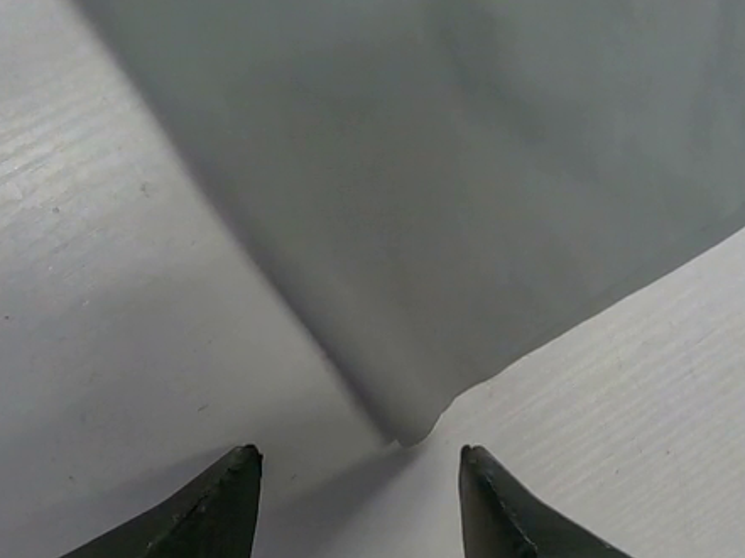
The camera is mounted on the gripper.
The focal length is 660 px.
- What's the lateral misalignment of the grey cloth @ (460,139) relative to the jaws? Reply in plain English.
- Estimate: 2 cm to the right.
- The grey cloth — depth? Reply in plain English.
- Estimated at 15 cm.
